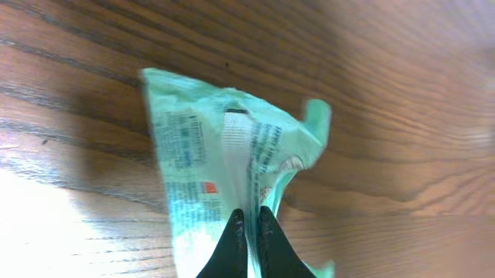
[request] To aim at the thin mint-green packet, where should the TCP go, across and up or down? Give it in meters.
[reply] Shift it 0.005m to the left and 0.013m up.
[request] How far ahead of the fingertips is the thin mint-green packet, measured along the gripper's pointing direction? Give it in meters.
[reply] Around 0.043m forward.
